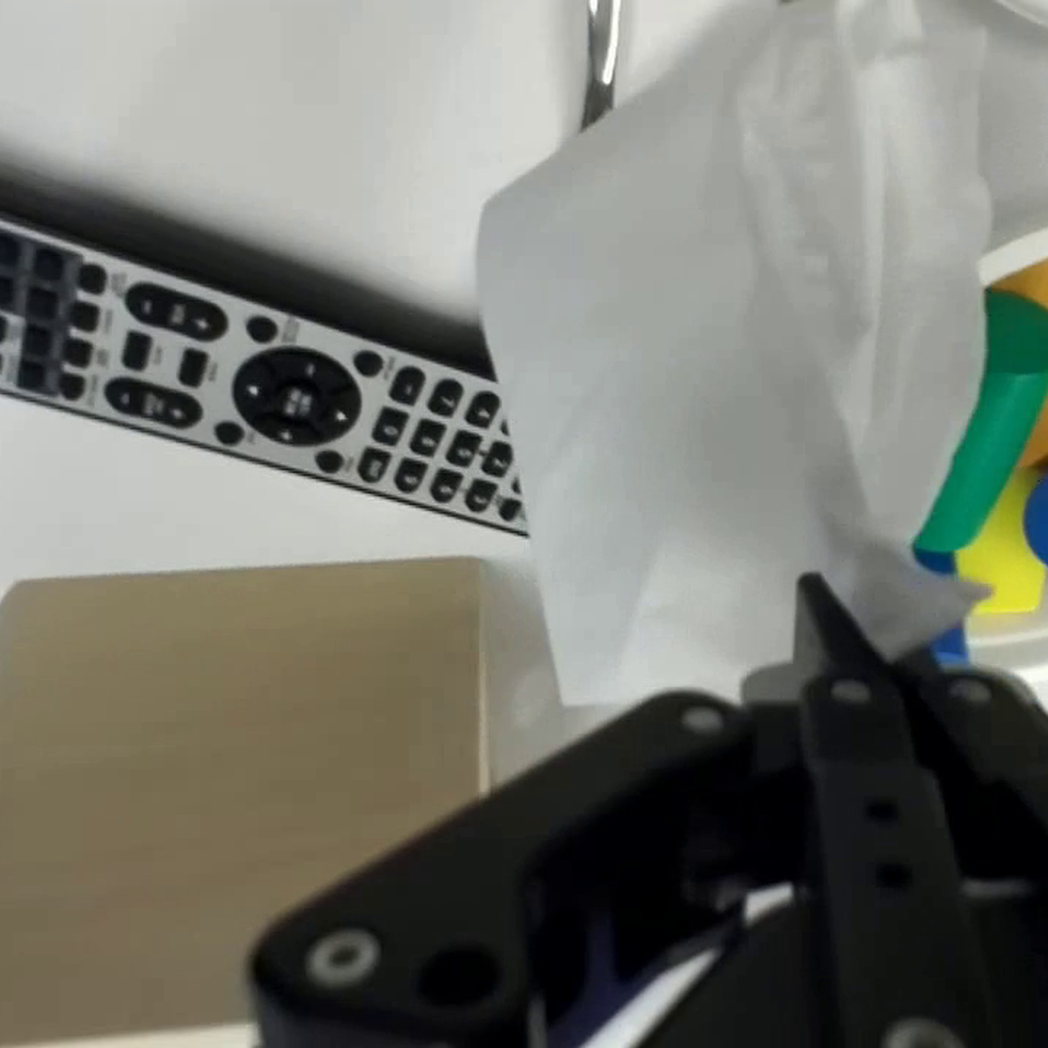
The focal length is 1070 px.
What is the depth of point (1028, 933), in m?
0.091
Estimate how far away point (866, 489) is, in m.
0.149
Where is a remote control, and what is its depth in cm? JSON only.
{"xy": [10, 288], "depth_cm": 23.0}
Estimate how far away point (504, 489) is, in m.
0.292
